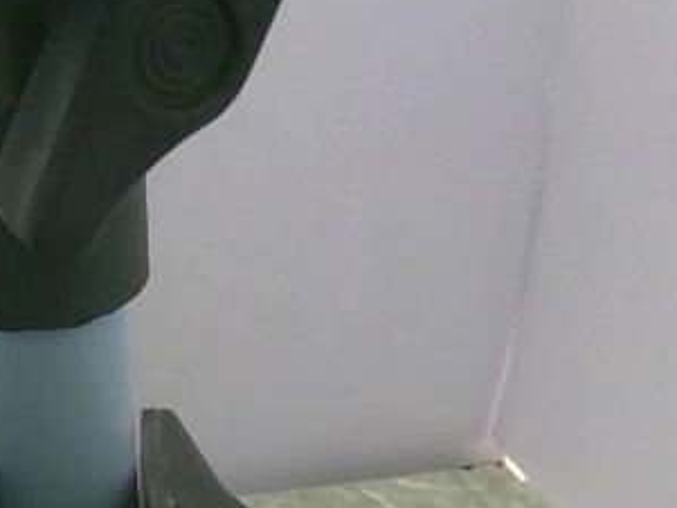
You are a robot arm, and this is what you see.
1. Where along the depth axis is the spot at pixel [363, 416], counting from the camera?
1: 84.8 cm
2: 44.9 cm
1: 84.8 cm
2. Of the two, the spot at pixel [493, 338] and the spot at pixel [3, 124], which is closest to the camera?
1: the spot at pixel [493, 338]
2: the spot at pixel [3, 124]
2: the spot at pixel [3, 124]
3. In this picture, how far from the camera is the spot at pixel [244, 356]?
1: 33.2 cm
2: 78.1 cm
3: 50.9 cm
2: 78.1 cm
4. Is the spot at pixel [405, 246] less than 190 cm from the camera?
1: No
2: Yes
2: Yes
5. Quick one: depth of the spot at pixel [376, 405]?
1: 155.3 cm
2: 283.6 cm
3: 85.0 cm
3: 85.0 cm
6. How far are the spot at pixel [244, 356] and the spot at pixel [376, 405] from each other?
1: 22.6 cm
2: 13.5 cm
2: 13.5 cm
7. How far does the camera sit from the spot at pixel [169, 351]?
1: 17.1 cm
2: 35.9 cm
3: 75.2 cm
3: 75.2 cm
